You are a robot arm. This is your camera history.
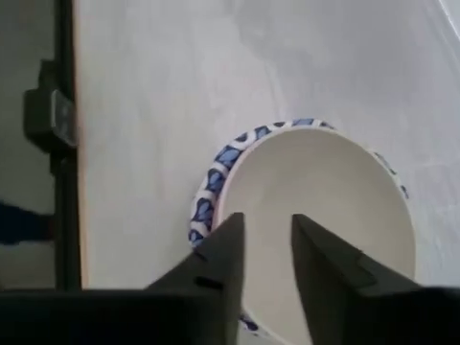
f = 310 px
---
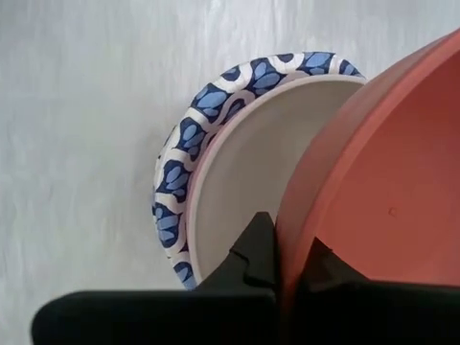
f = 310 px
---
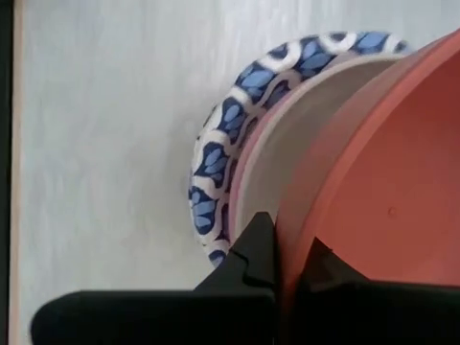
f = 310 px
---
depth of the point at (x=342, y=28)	8 inches
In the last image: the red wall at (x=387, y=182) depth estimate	5 inches
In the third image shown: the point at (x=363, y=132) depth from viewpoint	3 inches
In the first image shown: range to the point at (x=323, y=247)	3 inches
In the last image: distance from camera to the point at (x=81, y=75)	8 inches
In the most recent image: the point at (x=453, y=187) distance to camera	5 inches
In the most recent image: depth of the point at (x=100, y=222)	8 inches
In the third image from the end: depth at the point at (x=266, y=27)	15 inches
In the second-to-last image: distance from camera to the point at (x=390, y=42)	10 inches
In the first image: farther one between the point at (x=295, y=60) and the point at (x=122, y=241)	the point at (x=295, y=60)
